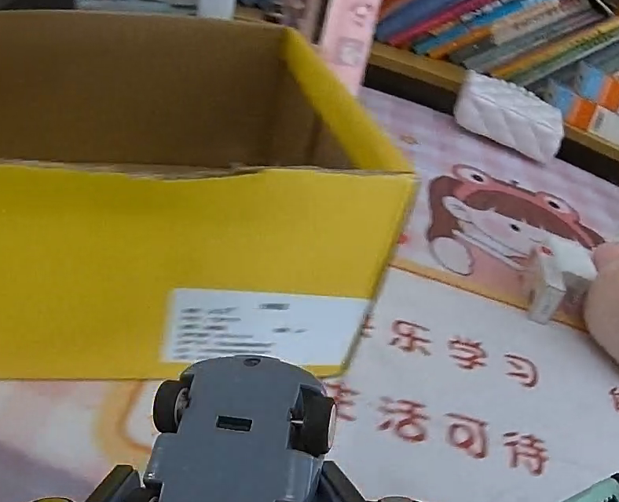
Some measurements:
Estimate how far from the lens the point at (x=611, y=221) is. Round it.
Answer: The point at (x=611, y=221) sits 57 cm from the camera.
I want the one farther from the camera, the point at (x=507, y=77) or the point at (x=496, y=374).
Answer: Checking the point at (x=507, y=77) against the point at (x=496, y=374), the farther from the camera turns out to be the point at (x=507, y=77).
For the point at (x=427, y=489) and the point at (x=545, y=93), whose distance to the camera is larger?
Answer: Comparing how far the point at (x=427, y=489) and the point at (x=545, y=93) are from the camera, the farther is the point at (x=545, y=93).
